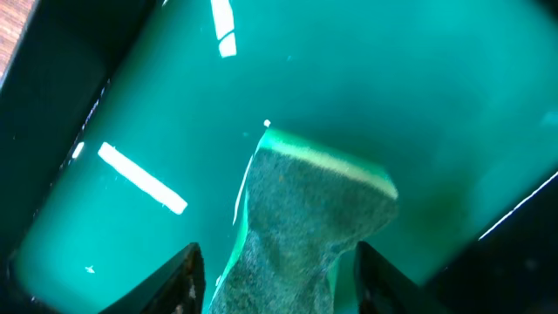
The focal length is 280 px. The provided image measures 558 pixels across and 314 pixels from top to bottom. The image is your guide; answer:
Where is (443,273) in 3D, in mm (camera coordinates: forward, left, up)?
(133, -77, -55)

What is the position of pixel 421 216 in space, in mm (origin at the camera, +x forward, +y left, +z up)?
(129, -64, -27)

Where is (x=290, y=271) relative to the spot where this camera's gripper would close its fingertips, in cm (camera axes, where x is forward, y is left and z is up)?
(1.2, -0.5, -0.9)

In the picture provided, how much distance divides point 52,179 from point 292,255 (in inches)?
4.95

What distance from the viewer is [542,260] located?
4.05 inches

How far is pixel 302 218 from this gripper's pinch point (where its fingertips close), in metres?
0.016

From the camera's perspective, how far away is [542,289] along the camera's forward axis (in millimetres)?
98

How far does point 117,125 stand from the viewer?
5.15 inches

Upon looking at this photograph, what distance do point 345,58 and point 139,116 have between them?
95mm

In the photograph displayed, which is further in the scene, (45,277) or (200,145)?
(45,277)

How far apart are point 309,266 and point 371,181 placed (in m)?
0.039

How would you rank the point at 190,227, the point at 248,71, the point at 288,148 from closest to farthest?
the point at 288,148 → the point at 248,71 → the point at 190,227

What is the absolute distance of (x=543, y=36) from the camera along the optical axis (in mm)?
107

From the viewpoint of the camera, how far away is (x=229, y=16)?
115 mm

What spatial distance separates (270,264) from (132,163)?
0.269 ft

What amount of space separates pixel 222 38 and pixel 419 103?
0.282ft

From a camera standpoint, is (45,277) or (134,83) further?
(45,277)

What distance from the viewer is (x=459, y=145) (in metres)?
0.120

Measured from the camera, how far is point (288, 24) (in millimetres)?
114

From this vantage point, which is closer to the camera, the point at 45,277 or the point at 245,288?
the point at 245,288

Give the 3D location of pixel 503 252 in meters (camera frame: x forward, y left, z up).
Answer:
(0.116, -0.092, -0.039)

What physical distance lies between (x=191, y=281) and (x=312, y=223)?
0.044 metres

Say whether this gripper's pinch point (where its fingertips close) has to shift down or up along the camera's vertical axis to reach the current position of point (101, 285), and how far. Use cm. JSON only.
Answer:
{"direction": "down", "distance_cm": 3.7}

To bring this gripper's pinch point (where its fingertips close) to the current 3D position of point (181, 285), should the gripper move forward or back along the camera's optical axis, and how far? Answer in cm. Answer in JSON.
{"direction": "back", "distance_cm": 1.7}

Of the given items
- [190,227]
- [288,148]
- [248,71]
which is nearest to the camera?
[288,148]

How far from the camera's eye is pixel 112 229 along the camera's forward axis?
0.145 m

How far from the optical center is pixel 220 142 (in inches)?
5.07
